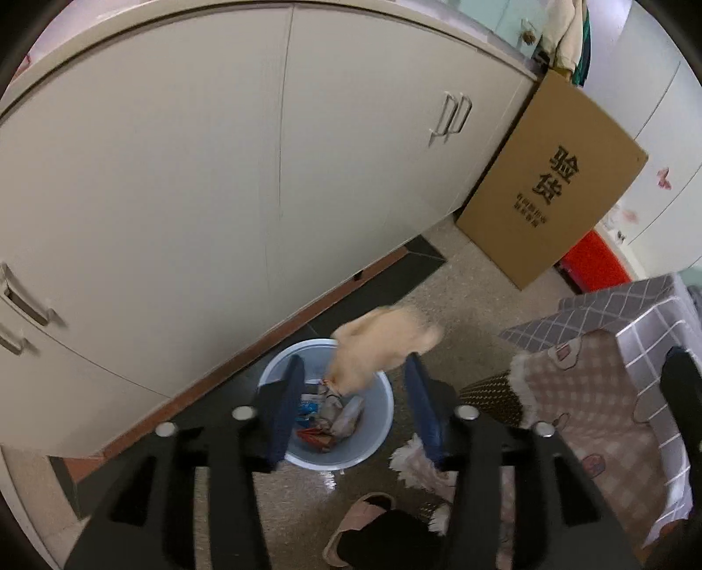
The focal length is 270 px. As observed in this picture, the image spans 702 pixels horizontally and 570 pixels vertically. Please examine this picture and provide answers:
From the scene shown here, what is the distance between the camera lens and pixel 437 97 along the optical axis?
1.229 feet

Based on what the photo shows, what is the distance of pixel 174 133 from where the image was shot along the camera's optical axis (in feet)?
0.55

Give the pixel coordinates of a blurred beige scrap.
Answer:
(386, 342)

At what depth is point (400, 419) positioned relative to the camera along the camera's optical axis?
27.41 inches

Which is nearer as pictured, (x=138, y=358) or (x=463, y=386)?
(x=138, y=358)

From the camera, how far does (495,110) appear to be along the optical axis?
546mm

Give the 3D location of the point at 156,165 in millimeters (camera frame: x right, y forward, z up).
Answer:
(-180, 179, 117)

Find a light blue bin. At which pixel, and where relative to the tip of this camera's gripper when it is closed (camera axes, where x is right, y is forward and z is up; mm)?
[382,439], offset (52, 292, -223)

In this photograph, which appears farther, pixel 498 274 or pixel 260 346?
pixel 498 274

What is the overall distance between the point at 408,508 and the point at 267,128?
882mm

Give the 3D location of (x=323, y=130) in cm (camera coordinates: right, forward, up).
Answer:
(-3.7, 29.8, 20.7)

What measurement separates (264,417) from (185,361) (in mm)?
522

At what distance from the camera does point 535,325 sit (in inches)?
16.39

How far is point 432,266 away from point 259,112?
879mm

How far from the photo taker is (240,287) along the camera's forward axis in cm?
44.4

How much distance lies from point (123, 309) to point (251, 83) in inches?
12.19

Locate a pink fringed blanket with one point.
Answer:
[592, 404]

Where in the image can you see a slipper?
(351, 526)

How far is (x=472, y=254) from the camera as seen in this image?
1077 mm

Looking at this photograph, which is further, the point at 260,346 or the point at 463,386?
the point at 463,386

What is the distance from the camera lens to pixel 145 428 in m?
0.49
